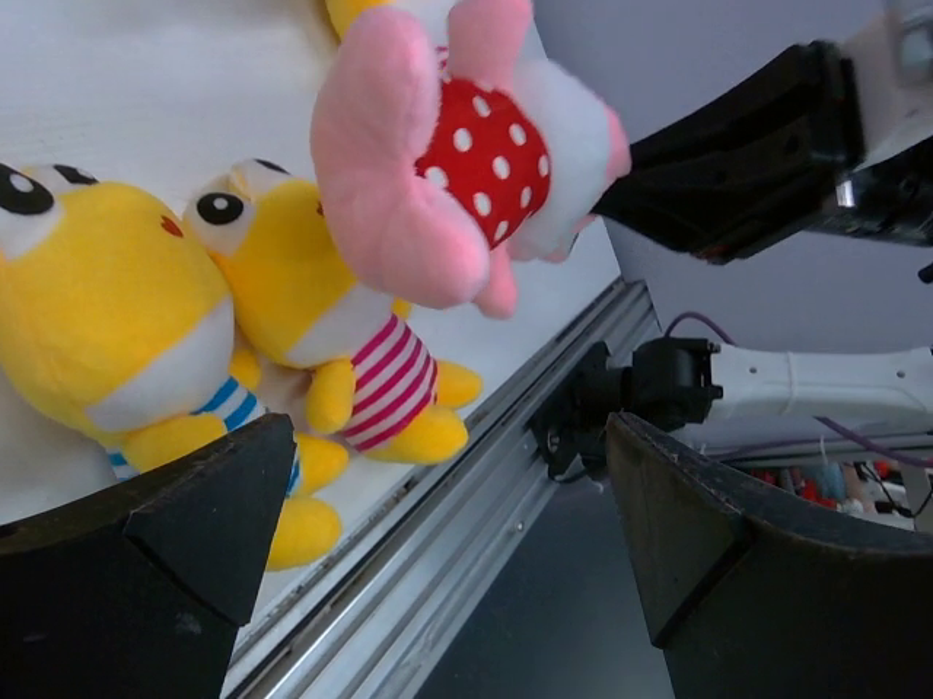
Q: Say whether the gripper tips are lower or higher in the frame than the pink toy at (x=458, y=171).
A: lower
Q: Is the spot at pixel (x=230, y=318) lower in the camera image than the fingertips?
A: no
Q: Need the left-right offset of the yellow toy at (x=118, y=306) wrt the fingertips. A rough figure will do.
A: 5 inches to the left
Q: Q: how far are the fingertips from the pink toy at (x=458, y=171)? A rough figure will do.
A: about 4 inches
